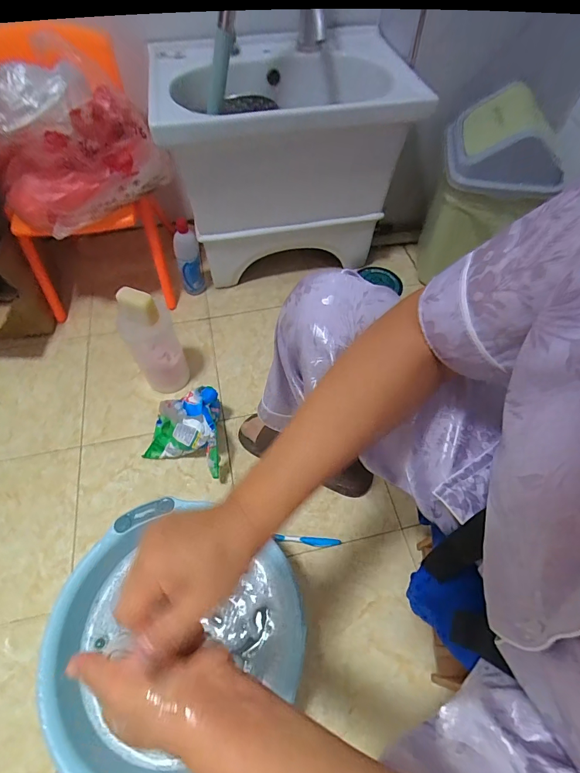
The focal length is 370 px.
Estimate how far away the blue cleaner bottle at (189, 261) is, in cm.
96.9
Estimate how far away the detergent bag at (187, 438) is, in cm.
77.7
